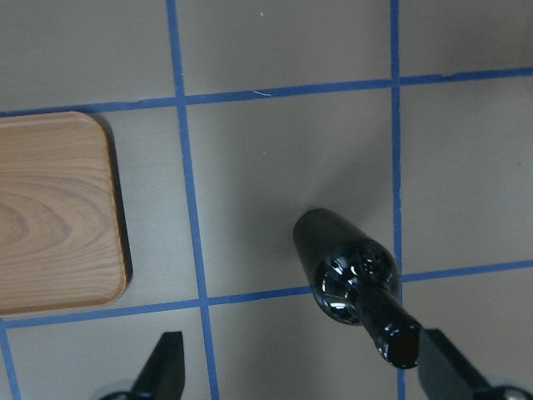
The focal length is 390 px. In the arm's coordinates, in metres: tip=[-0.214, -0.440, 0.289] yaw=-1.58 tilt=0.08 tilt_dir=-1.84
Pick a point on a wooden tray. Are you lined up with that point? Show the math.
Wooden tray: at (65, 254)
Where the gripper would land: (262, 217)
Offset right in the picture ≈ -0.230 m
Offset up in the picture ≈ -0.037 m
Picture right, in the arm's axes = (cos(yaw), sin(yaw)) = (cos(-1.58), sin(-1.58)) = (-0.009, -1.000)
Picture up, in the arm's axes = (-sin(yaw), cos(yaw)) = (1.000, -0.009)
Move = offset right · picture right + offset up · picture up = -0.230 · (-0.009, -1.000) + (-0.037) · (1.000, -0.009) = (-0.035, 0.230) m
Goal = tip + move = (-0.214, -0.440) + (-0.035, 0.230) = (-0.249, -0.210) m
Length of the move = √((-0.035)² + 0.230²) = 0.233 m
Lined up (within 0.02 m)? 0.233 ≥ 0.02, so no
